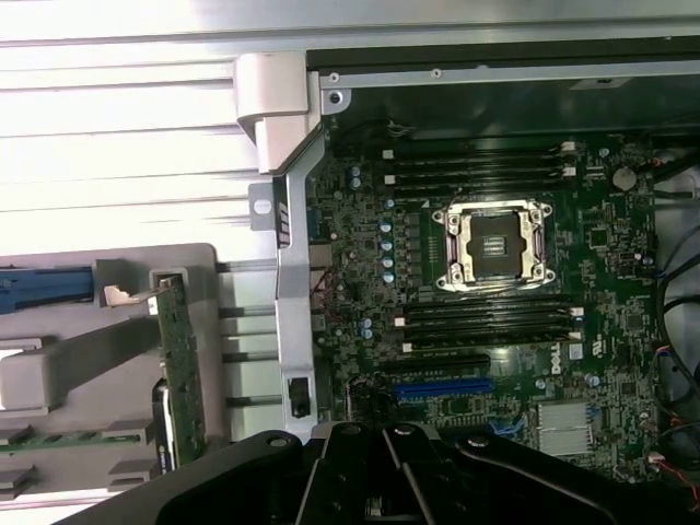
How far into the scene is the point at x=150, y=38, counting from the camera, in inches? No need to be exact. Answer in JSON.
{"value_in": 14}
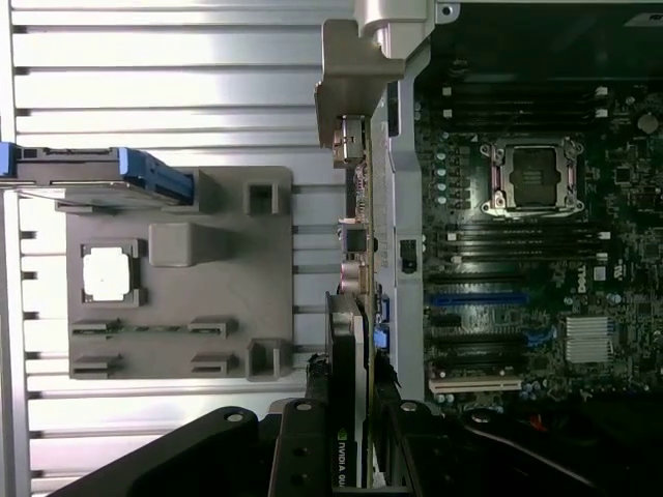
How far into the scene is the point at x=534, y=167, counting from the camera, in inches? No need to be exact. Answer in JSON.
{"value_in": 15}
